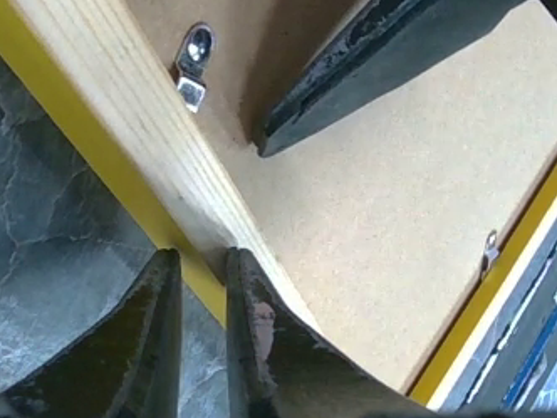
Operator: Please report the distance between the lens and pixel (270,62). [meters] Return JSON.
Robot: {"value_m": 0.154}
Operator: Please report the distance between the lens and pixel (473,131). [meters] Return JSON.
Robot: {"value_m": 0.243}
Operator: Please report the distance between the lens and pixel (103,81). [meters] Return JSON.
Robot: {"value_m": 0.107}
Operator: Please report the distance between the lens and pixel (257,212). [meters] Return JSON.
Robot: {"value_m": 0.169}
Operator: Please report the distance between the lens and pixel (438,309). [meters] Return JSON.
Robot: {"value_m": 0.276}
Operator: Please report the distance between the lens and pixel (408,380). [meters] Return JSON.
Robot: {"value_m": 0.277}
